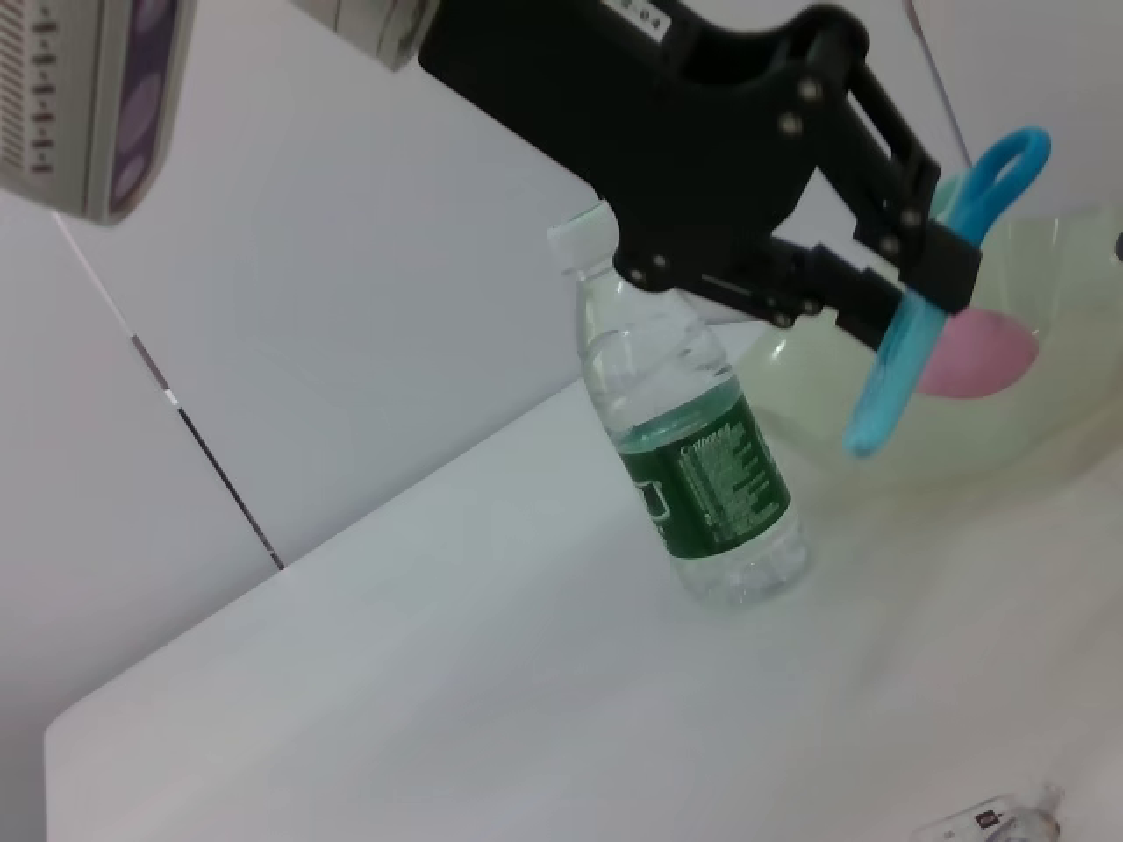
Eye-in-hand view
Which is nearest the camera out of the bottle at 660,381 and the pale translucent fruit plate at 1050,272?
The bottle
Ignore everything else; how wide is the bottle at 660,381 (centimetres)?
6 cm
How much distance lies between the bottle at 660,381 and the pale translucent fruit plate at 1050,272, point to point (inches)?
10 in
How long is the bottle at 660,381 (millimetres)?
177 mm
